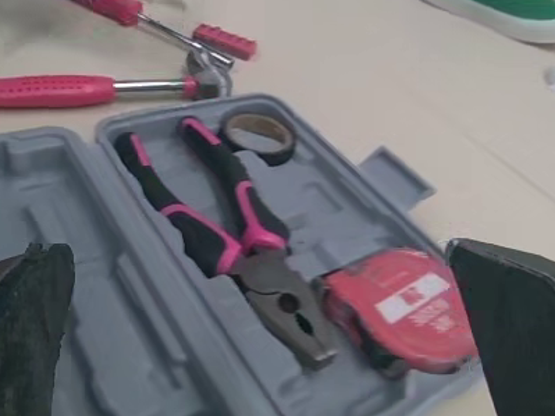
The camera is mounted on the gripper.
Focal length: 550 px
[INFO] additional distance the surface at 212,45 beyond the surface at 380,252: 15.8 centimetres
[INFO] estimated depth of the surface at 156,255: 22.0 centimetres
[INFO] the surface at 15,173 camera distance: 24.8 centimetres
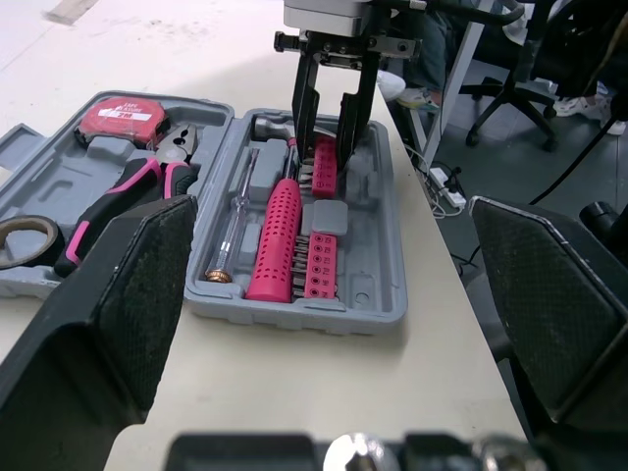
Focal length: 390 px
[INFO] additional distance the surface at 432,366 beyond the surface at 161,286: 12.5 centimetres
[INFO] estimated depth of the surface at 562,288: 6.5 centimetres
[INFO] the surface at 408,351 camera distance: 20.4 centimetres
